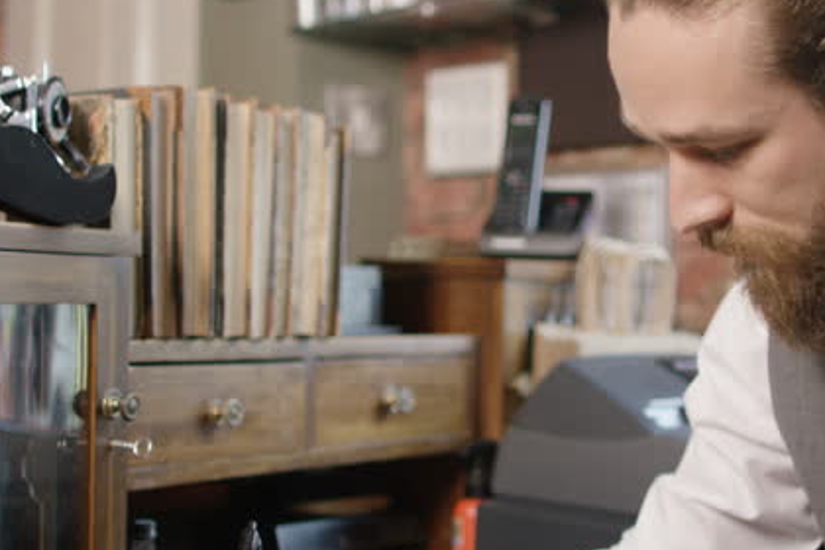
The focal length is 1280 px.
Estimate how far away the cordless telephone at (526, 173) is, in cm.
199.6
